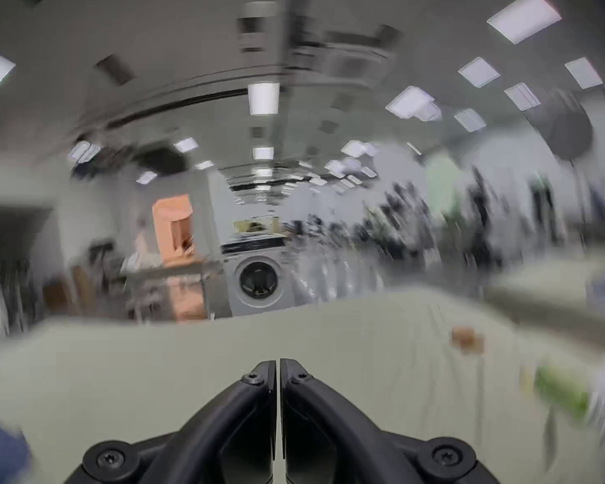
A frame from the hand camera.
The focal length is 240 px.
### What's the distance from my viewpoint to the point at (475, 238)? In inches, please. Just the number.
134.9

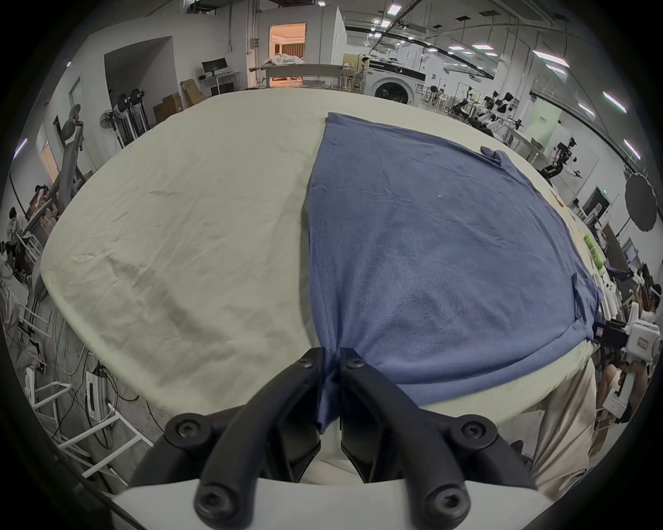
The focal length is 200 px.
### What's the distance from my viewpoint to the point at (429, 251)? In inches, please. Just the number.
6.9

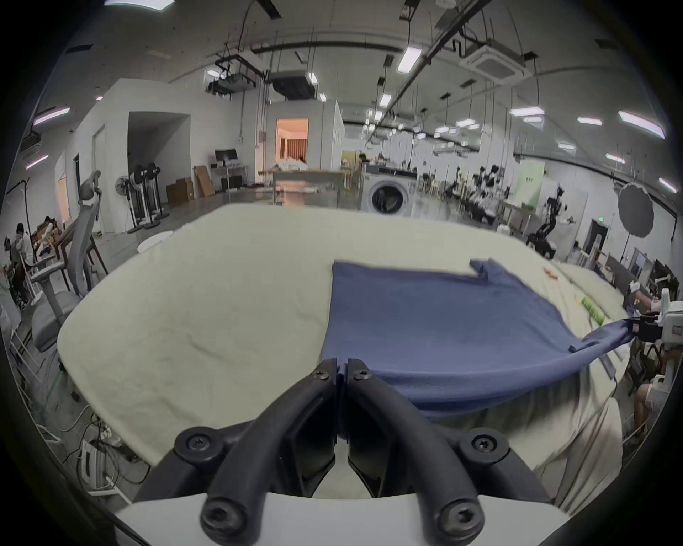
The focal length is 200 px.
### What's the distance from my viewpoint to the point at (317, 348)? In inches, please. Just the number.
11.9

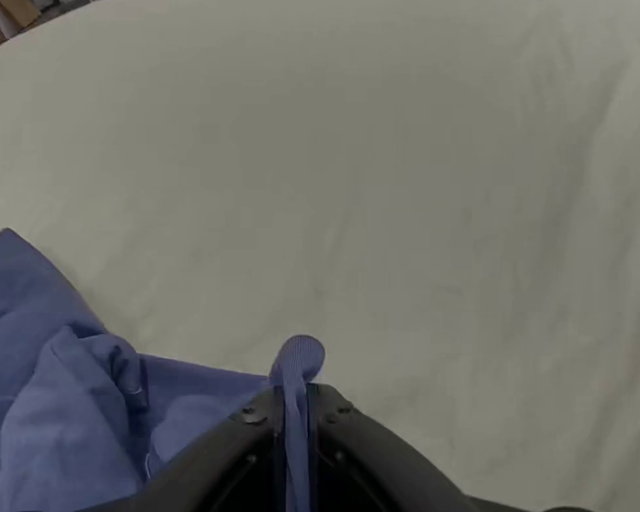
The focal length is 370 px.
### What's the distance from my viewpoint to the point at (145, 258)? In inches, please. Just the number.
7.4

